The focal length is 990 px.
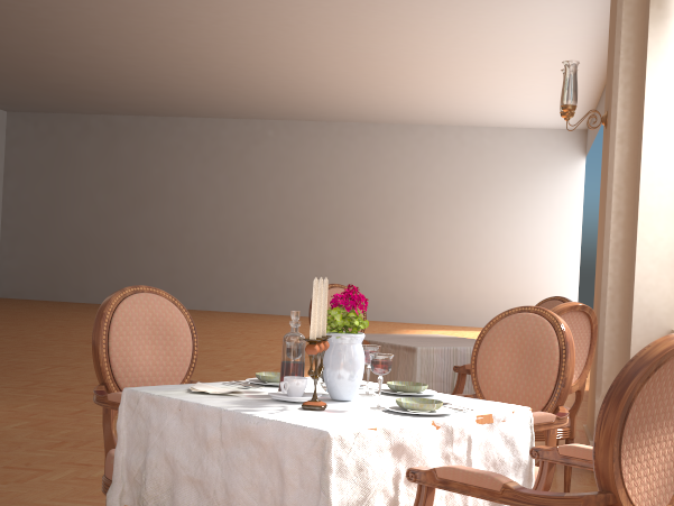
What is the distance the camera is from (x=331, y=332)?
2560mm

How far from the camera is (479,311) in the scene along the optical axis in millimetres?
19700

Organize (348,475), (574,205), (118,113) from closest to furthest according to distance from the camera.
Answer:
(348,475), (574,205), (118,113)

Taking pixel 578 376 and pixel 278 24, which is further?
pixel 278 24

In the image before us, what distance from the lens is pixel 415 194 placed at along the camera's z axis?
20.0 meters

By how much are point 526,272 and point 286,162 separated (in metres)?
5.37

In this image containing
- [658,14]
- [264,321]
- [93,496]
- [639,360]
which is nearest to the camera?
[639,360]

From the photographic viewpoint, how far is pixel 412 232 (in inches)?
787

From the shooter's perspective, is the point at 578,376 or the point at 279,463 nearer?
the point at 279,463

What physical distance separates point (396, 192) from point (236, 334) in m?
6.89

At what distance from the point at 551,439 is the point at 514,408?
2.10 feet

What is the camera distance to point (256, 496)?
7.38 ft

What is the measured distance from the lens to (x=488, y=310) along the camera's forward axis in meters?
19.7

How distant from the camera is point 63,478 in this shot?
455 cm

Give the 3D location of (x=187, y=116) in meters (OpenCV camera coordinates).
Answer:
(-3.08, -2.83, 20.79)

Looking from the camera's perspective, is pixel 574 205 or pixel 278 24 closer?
pixel 278 24

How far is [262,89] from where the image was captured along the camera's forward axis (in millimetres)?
17073

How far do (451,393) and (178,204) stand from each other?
16.8m

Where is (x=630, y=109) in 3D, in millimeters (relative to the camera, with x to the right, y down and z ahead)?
(1583, -773, 5318)

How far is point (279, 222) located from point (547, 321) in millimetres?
17399

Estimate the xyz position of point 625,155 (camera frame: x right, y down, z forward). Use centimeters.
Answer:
(155, -53, 531)

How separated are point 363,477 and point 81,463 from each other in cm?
307

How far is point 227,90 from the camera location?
17.4 metres
